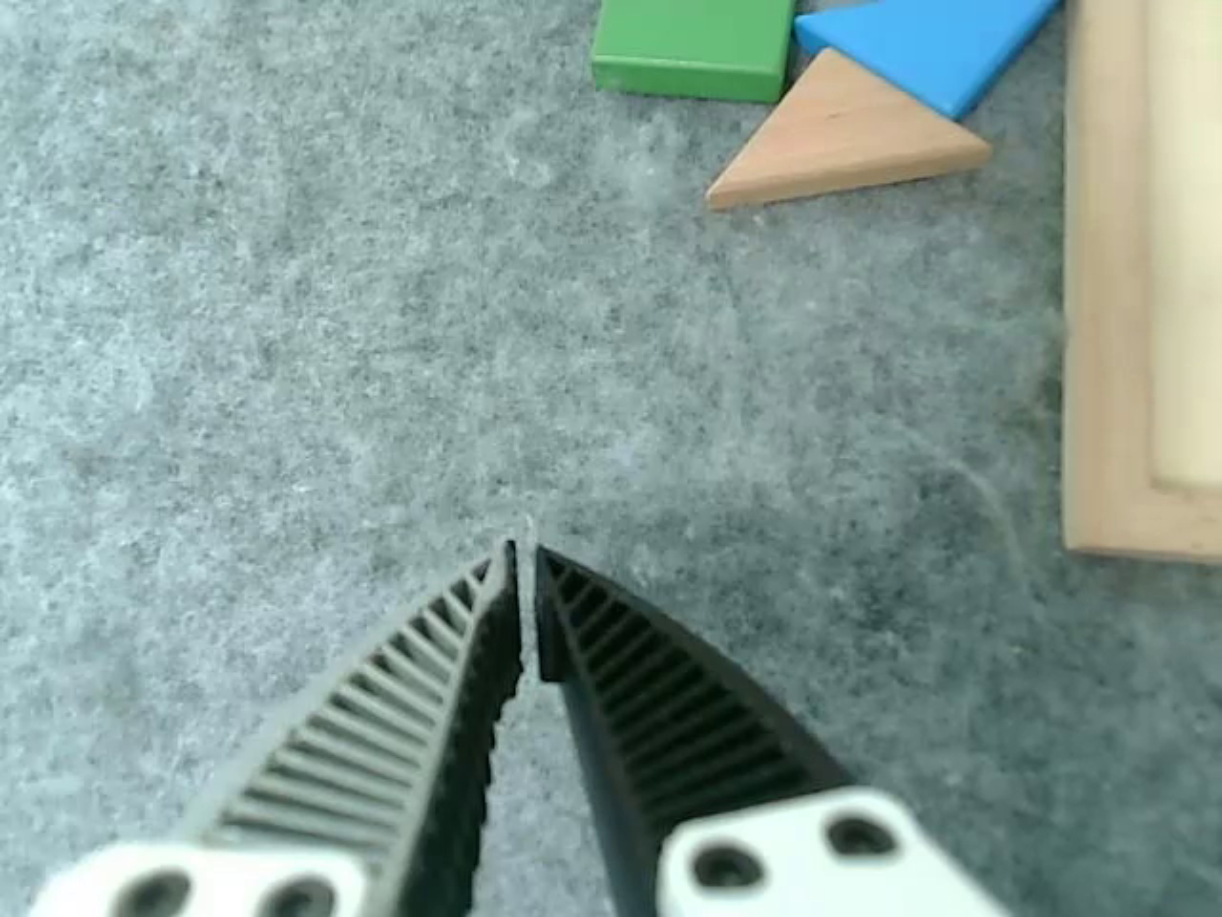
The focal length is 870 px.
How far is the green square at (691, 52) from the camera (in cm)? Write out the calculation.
True span: about 2.2 cm
Edges: (592, 52), (789, 52)
Span in pixels = 789 - 592 = 197 px
Distance from the camera = focal length * true span / span in pixels = 870 * 2.2 / 197 = 9.7 cm
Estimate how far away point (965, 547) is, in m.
0.088
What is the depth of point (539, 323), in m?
0.098
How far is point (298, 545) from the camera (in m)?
0.097
